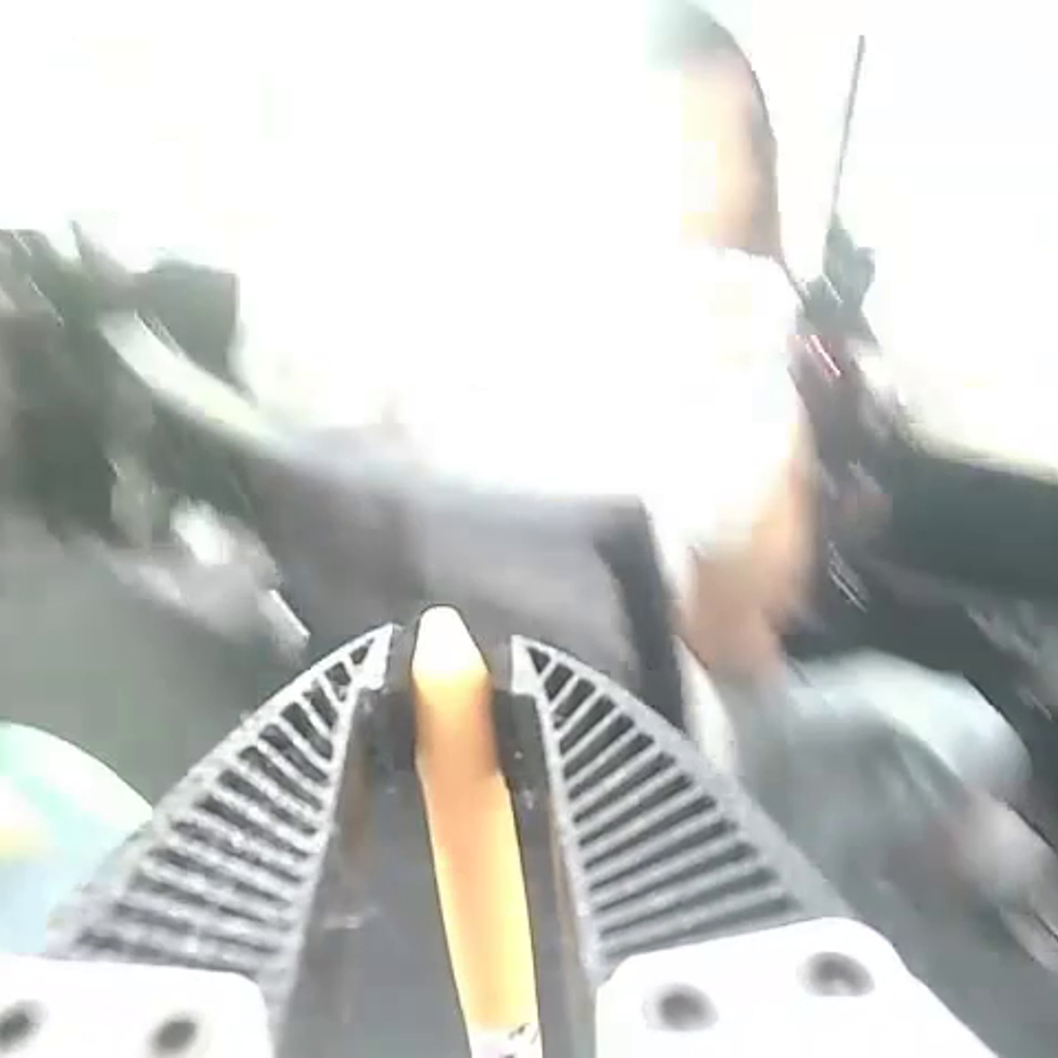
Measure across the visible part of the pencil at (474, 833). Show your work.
True size: about 1.2 cm
Opposite edges: (430, 841), (515, 827)
Size in pixels = sqrt((515 - 430)^2 + (841 - 827)^2) = 86 px
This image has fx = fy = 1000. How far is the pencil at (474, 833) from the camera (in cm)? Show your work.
Depth = focal length * true size / size in pixels = 1000 * 1.2 / 86 = 14.0 cm
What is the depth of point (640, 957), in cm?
8.1
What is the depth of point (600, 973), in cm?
8.1
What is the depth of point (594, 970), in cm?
8.0
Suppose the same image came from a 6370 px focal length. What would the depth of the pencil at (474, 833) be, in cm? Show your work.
Depth = focal length * true size / size in pixels = 6370 * 1.2 / 86 = 88.9 cm
